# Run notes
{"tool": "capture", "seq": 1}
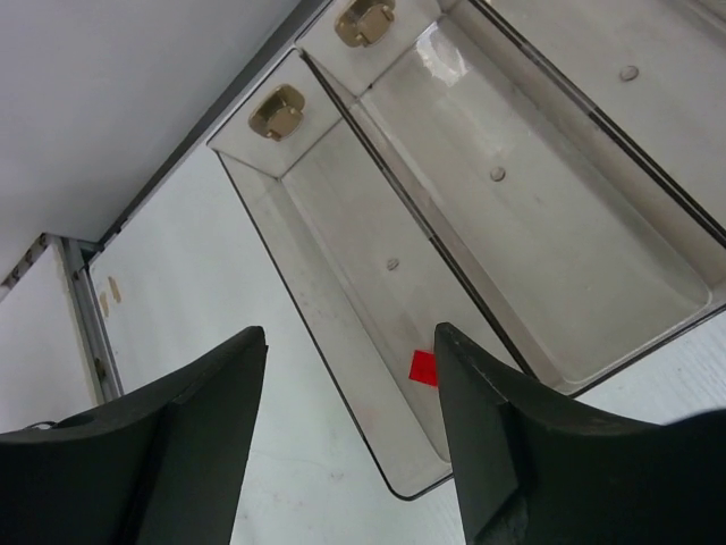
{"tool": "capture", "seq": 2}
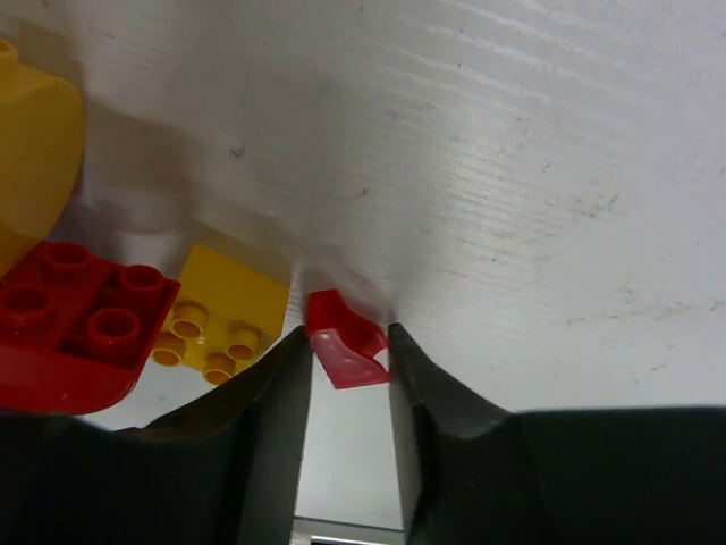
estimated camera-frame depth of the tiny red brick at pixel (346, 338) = 13.8 cm.
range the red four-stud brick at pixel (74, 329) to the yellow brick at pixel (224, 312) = 3.6 cm.
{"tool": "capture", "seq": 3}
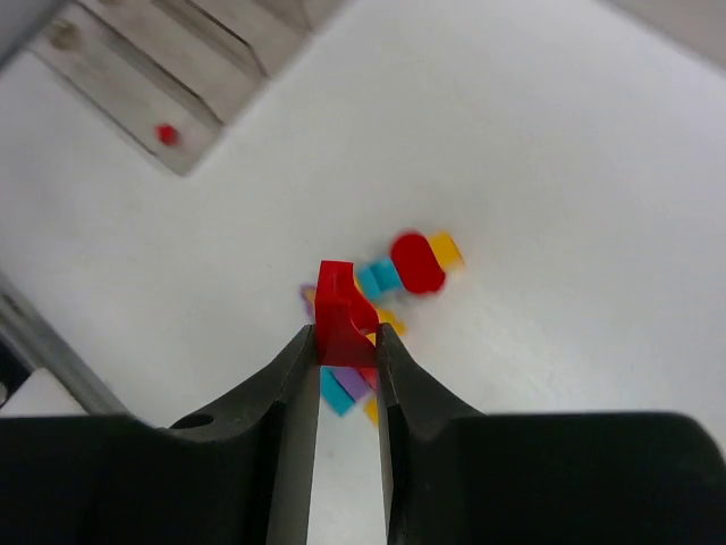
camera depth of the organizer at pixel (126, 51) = 56.4 cm.
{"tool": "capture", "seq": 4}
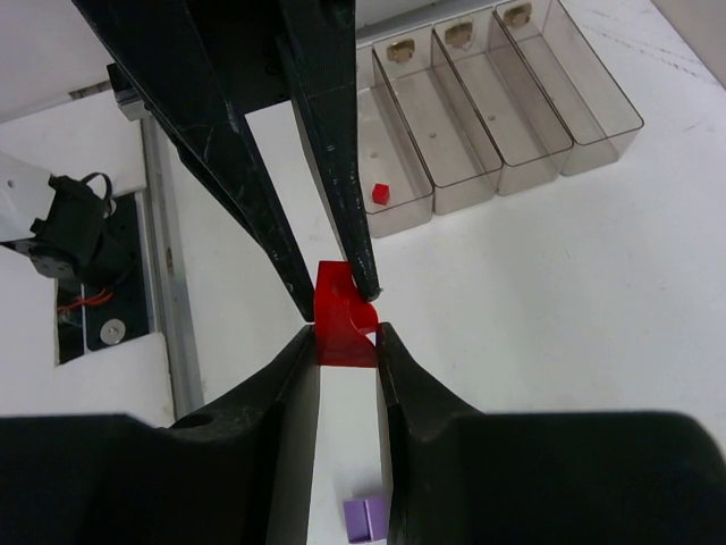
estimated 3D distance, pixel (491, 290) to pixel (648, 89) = 34.1 cm.
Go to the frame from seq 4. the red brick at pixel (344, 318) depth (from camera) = 13.4 cm.
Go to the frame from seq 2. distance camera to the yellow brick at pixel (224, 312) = 12.0 cm.
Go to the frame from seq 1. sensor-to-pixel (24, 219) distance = 44.9 cm.
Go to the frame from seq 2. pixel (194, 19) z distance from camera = 8.7 cm.
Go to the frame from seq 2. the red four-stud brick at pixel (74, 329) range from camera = 9.1 cm.
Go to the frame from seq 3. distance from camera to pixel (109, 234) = 51.8 cm.
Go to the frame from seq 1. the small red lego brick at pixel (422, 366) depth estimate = 23.4 cm.
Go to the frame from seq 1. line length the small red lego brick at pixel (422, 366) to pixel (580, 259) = 9.5 cm.
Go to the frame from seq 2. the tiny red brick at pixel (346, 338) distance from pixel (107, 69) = 9.1 cm.
